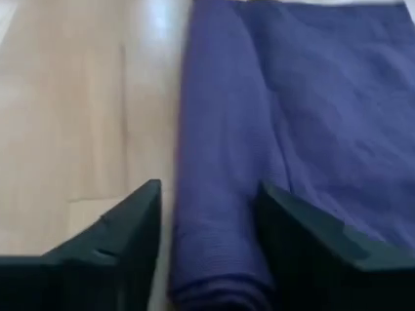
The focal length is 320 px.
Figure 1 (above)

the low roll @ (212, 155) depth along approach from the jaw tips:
0.015m
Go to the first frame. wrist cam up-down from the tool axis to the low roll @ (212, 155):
up 0.006m
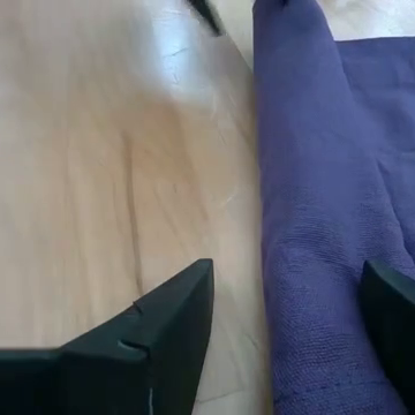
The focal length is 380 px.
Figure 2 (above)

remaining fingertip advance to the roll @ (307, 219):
0.014m
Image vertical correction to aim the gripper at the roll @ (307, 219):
up
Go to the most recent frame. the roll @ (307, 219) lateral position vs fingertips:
right 0.006m
